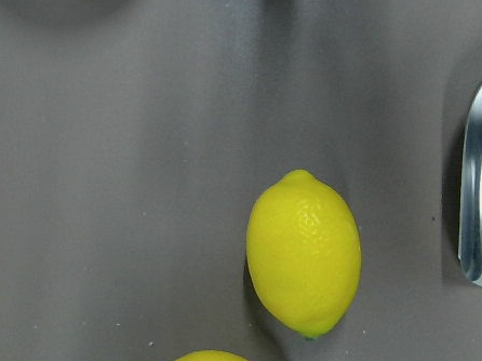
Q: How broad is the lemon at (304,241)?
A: 2.8 inches
